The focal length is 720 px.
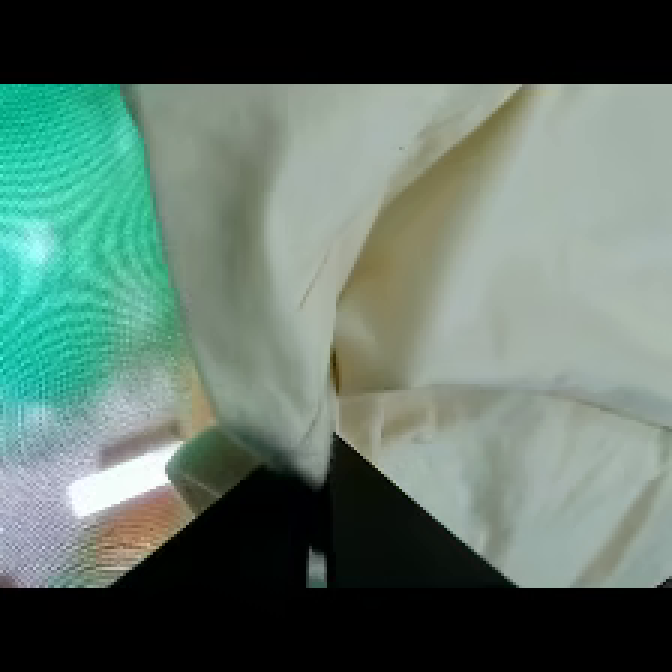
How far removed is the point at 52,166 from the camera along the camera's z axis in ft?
0.448

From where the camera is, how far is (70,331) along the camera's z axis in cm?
15.6

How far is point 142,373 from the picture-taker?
169mm

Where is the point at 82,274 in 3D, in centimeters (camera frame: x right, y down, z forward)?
(-4.8, -1.5, 15.1)

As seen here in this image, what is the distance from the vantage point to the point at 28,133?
0.131m

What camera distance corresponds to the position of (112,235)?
151 mm

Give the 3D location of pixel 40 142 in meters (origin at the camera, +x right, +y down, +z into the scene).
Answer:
(-0.050, -0.038, 0.133)

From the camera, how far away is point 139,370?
16.8cm

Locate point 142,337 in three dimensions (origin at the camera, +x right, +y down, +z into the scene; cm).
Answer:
(-3.9, -0.2, 16.5)

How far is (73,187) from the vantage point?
5.56 inches

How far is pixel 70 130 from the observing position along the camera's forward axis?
0.444 feet

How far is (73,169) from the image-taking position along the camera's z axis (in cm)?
13.9
